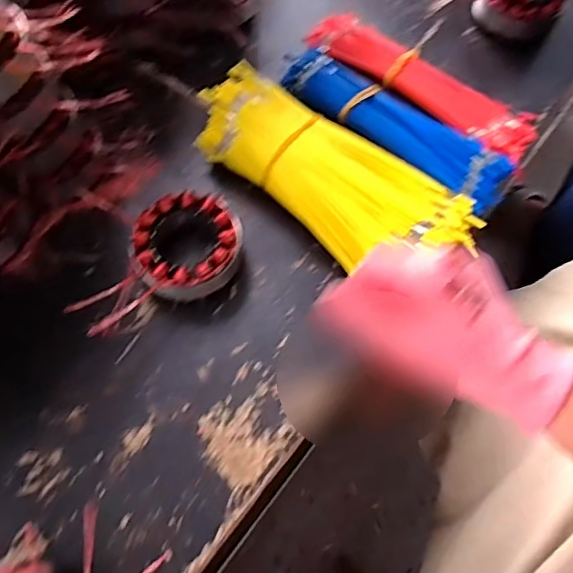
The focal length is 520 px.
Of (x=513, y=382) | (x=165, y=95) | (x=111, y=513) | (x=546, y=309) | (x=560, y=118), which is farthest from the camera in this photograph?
(x=560, y=118)

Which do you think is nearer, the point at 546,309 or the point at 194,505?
the point at 194,505

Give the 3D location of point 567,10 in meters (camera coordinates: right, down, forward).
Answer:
(0.296, -0.291, 0.550)

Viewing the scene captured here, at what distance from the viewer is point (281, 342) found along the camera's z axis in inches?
16.50

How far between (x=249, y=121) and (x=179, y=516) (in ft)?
1.046

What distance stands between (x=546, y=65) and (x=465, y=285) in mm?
412

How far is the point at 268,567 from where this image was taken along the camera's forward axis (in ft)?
2.817

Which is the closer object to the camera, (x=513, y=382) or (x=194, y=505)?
(x=513, y=382)

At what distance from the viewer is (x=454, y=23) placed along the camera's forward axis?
580 millimetres

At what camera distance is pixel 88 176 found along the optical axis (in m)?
0.468

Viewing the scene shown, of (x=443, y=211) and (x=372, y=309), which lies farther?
(x=443, y=211)

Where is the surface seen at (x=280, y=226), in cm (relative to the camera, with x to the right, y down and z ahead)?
(-0.5, -5.4, 47.0)

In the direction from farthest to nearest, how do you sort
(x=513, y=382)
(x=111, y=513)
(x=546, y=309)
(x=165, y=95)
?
(x=165, y=95) → (x=546, y=309) → (x=111, y=513) → (x=513, y=382)

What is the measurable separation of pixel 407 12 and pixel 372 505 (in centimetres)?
74.2

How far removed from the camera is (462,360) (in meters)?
0.303

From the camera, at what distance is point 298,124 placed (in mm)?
461

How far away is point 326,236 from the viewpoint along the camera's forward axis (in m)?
0.430

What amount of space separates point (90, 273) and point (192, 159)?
14.9 cm

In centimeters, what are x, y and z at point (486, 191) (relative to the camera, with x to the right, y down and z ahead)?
(17.7, -8.4, 46.2)

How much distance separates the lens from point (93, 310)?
0.428 meters

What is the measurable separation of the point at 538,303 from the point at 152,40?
0.460 metres

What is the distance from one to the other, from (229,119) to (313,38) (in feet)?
0.588

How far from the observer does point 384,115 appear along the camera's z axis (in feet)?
1.632
